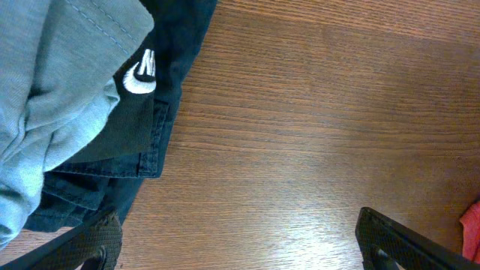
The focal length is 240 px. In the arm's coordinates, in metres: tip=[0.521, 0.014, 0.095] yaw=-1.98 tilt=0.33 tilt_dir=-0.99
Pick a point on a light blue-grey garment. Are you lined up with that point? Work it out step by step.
Light blue-grey garment: at (70, 40)
Where the gripper would land: (214, 154)
Offset right in the picture ≈ -0.061 m
Offset up in the picture ≈ 0.067 m
Picture right, in the arm's axes = (cos(yaw), sin(yaw)) = (cos(-1.98), sin(-1.98)) = (-0.398, -0.917)
Picture up, in the arm's axes = (-sin(yaw), cos(yaw)) = (0.917, -0.398)
Move = offset right × picture right + offset up × picture up = -0.061 × (-0.398, -0.917) + 0.067 × (0.917, -0.398) = (0.086, 0.029) m
Target = tip + move = (0.521, 0.014) + (0.086, 0.029) = (0.607, 0.043) m
Distance to move = √(0.086² + 0.029²) = 0.091 m
Lined up (within 0.02 m)? 0.091 ≥ 0.02, so no
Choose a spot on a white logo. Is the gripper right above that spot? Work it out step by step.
White logo: at (137, 86)
Where the gripper would land: (214, 154)
Offset right in the picture ≈ -0.046 m
Offset up in the picture ≈ 0.052 m
Picture right, in the arm's axes = (cos(yaw), sin(yaw)) = (cos(-1.98), sin(-1.98)) = (-0.398, -0.917)
Picture up, in the arm's axes = (-sin(yaw), cos(yaw)) = (0.917, -0.398)
Move = offset right × picture right + offset up × picture up = -0.046 × (-0.398, -0.917) + 0.052 × (0.917, -0.398) = (0.066, 0.021) m
Target = tip + move = (0.521, 0.014) + (0.066, 0.021) = (0.587, 0.035) m
Distance to move = √(0.066² + 0.021²) = 0.069 m
Lined up (within 0.02 m)? 0.069 ≥ 0.02, so no
